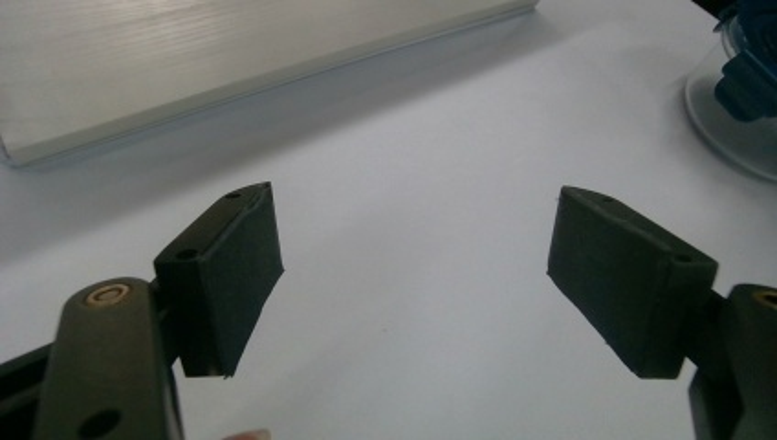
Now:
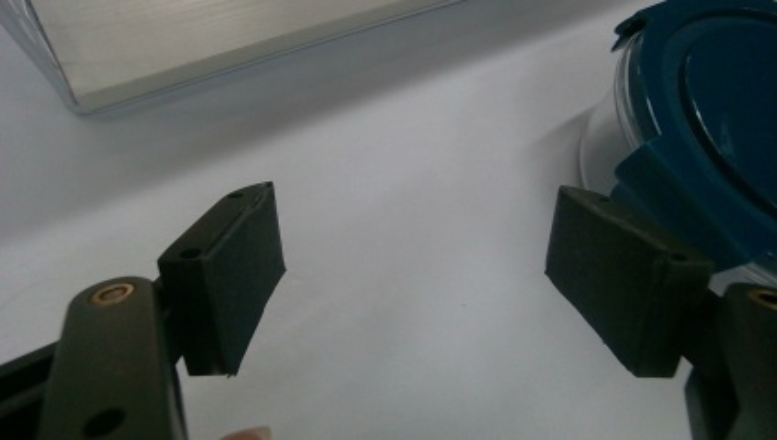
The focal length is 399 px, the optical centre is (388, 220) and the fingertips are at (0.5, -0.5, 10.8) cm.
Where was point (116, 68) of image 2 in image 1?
[52, 124]
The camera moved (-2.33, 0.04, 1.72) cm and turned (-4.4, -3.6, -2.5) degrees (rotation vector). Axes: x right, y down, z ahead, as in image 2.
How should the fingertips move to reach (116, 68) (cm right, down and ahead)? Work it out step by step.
Same point in image 1: (52, 124)
Lens distortion: small
With the camera's turn undone = (52, 124) rotated by (4.4, 3.6, 2.5) degrees = (91, 83)
Parallax in x = 91 − 116 = -25 px
Pixels from centre = 91 − 388 = -297 px
Depth = (focal length × move right − pixels from centre × move ahead) ÷ parallax = (399 × (-2.33) − (-297) × 1.72) ÷ (-25) = (-929.67 − (-510.84)) ÷ (-25) = -418.83 ÷ (-25) = 16.8 cm
Right of the camera ≈ -11.6 cm
Down from the camera ≈ -6.5 cm
From the fingertips = (right, down, depth) − fingertips = (-11.6, -6.5, 16.8) − (0.5, -0.5, 10.8) = (-12.1, -6.0, 6.0) cm
Between the fingers? no
